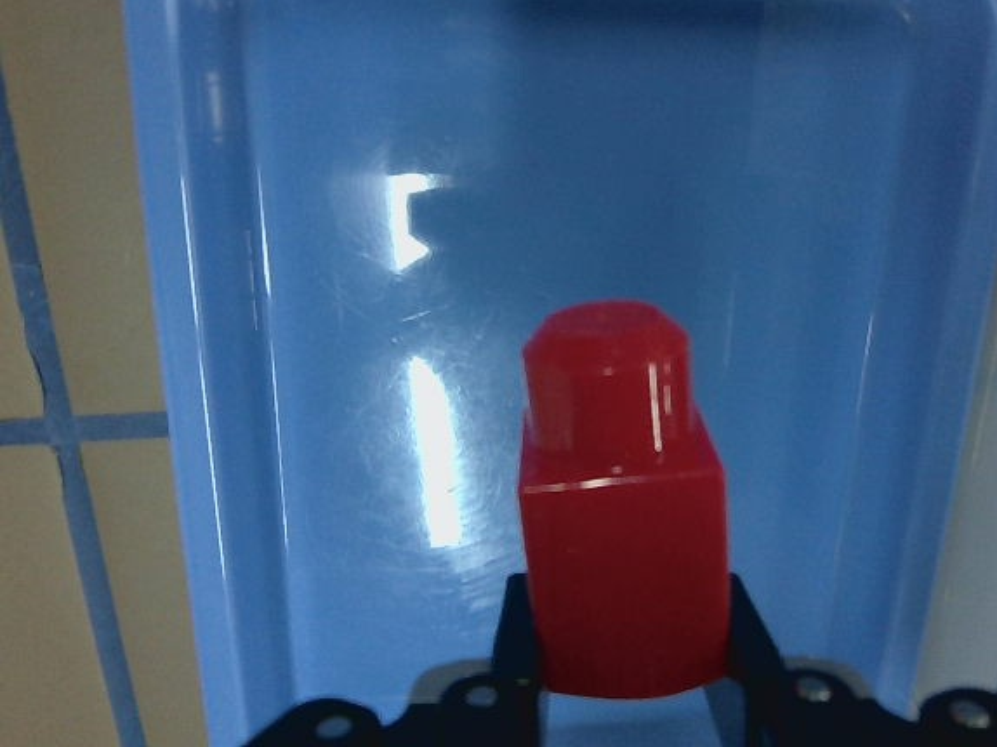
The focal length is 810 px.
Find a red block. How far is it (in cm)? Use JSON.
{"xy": [622, 478], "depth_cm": 11.7}
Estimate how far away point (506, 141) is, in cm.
25.7
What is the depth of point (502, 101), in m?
0.253
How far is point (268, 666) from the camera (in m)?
0.289
